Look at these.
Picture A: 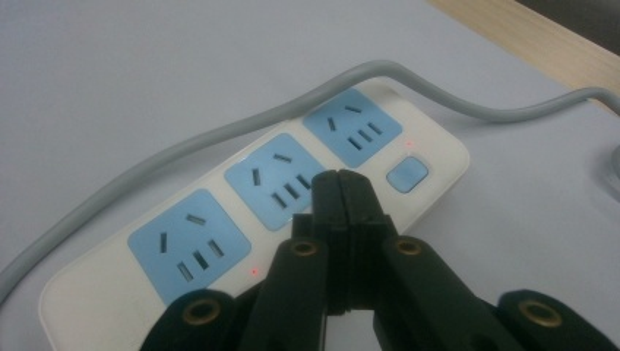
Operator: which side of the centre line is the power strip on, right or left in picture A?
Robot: left
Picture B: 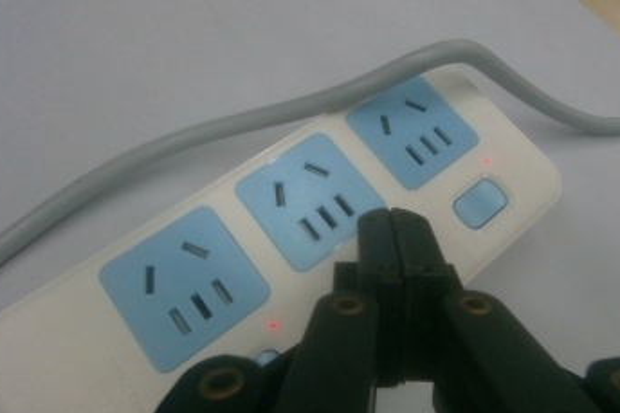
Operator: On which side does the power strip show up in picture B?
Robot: right
